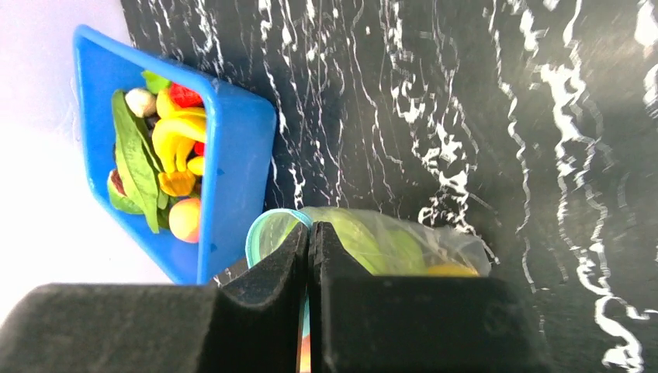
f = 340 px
So how far away from us is the spot at (496,36) in this picture in mm?
~285 millimeters
The spot at (192,107) to the spot at (453,350), how far in mm?
~532 millimeters
What is the depth value of the spot at (116,343) in mm?
~31 millimeters
Is the spot at (203,84) more distant from the camera than 500 millimeters? (yes/no)
no
how about the spot at (192,107), is it farther than 1000 millimeters from the camera
(yes/no)
no
